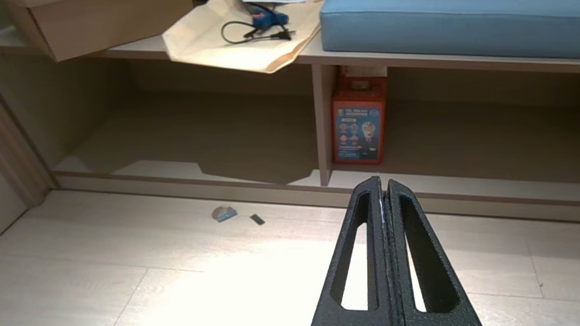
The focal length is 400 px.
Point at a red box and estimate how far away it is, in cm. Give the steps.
Position in the image: (361, 93)
Opposite edges: (356, 163), (360, 77)
Apparent size = √((360 - 356)² + (163 - 77)²) = 86 px
Real size ≈ 22.9 cm
Distance from the camera = focal length · real size / apparent size = 400 · 22.9 / 86 = 106.5 cm
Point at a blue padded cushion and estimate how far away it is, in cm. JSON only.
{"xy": [544, 22], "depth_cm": 75.4}
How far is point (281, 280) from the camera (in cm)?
92.2
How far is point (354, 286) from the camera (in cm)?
87.0
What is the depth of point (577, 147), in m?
1.162
